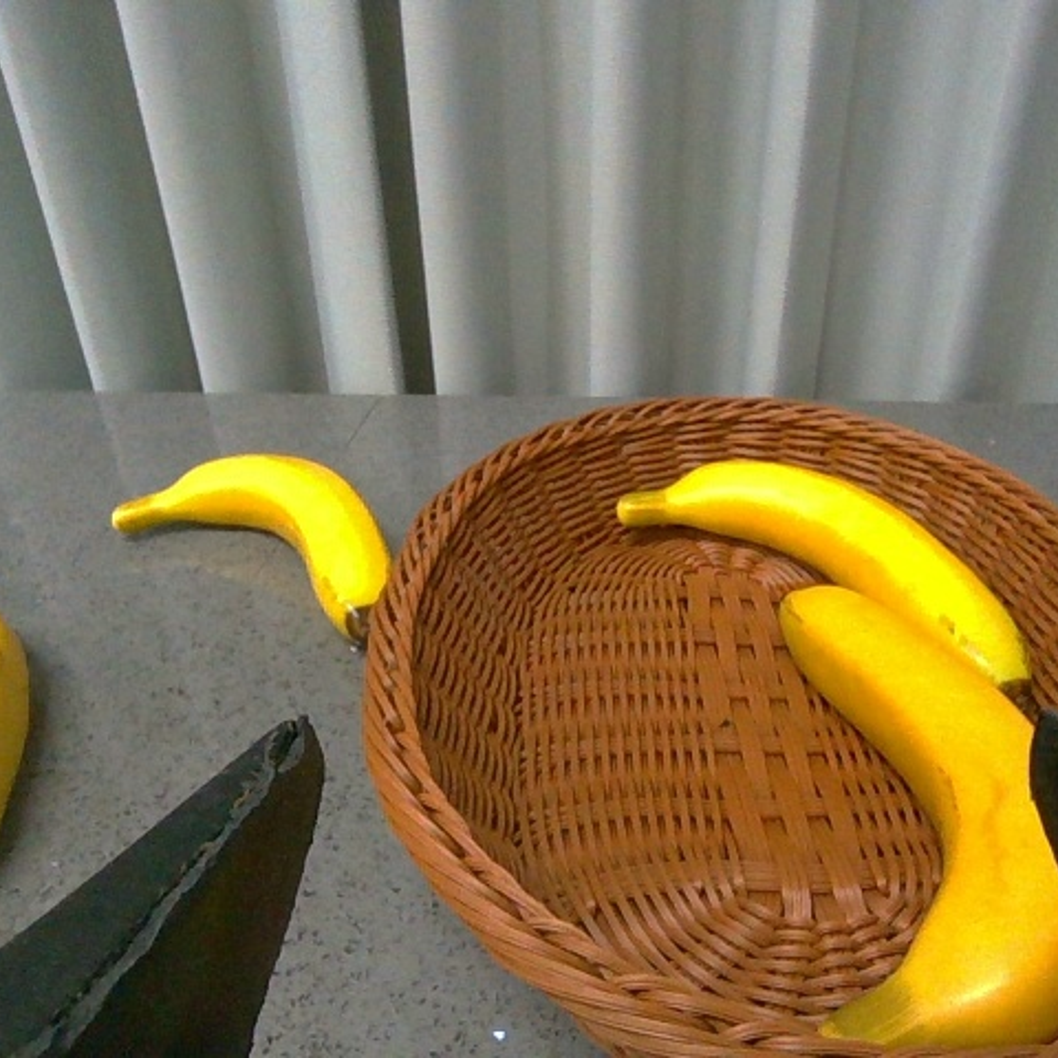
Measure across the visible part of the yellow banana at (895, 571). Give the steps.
True size ≈ 15.9 cm
Endpoints: (679, 478), (1013, 622)
Size in the image = sqrt((1013 - 679)^2 + (622 - 478)^2) = 364 px
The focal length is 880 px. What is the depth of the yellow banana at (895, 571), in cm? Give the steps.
Distance = focal length * true size / size in the image = 880 * 15.9 / 364 = 38.4 cm
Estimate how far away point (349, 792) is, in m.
0.304
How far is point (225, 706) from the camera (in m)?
0.343
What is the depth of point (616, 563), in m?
0.409
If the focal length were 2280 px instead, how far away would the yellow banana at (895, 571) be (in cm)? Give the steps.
Distance = focal length * true size / size in the image = 2280 * 15.9 / 364 = 99.6 cm
